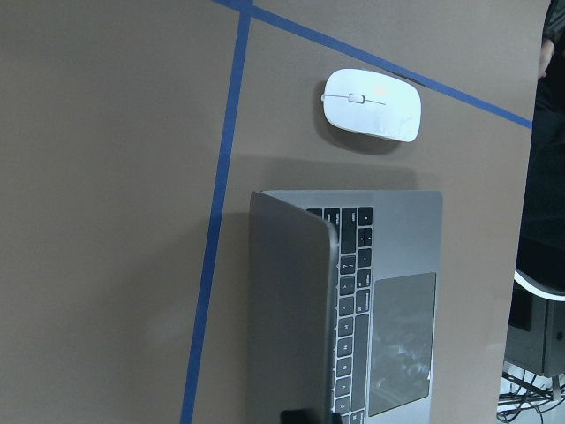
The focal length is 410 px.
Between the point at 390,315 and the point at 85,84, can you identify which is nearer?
the point at 85,84

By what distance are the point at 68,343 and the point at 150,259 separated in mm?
81

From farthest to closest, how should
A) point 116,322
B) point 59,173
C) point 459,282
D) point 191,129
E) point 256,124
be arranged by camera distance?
point 459,282 > point 256,124 > point 191,129 > point 116,322 > point 59,173

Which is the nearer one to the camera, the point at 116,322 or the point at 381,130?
the point at 116,322

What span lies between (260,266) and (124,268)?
10.3 centimetres

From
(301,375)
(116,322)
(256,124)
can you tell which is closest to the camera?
(301,375)

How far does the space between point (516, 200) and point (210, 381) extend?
430 mm

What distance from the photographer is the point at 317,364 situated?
0.202m

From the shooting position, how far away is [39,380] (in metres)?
0.286

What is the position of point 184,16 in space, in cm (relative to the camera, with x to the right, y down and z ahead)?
(-7.7, -15.5, 32.2)

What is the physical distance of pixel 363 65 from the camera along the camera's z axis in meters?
0.405

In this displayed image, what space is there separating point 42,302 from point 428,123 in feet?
1.309

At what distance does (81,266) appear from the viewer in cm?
29.6

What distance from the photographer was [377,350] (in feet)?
1.147

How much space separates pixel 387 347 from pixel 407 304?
0.042 m

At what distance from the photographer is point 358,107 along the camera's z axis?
379mm

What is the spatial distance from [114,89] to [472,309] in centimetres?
45.1

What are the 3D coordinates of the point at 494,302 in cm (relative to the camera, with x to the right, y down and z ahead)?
(26.5, 11.1, 51.0)

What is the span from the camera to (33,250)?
281 mm

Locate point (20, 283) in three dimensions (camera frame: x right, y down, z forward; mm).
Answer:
(-178, 47, 278)

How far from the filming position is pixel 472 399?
0.498 metres

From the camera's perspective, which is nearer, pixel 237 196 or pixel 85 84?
pixel 85 84

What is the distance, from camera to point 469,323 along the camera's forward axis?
48.9 cm
